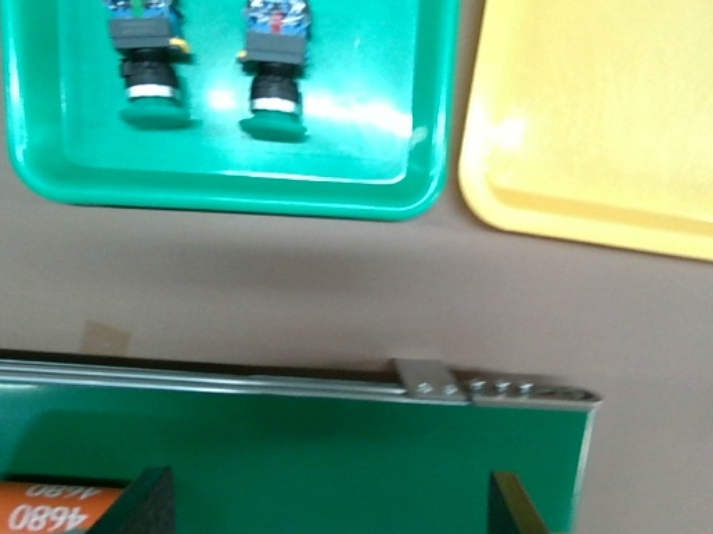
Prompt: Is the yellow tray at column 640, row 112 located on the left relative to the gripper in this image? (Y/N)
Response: N

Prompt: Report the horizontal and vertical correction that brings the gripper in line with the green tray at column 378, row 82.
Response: right 0.7 inches, up 6.6 inches

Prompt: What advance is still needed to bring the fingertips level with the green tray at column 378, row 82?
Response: roughly 7.4 inches

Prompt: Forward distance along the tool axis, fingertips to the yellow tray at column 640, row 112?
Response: roughly 7.8 inches

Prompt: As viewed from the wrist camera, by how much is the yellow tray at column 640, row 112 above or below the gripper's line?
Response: up 6.0 inches

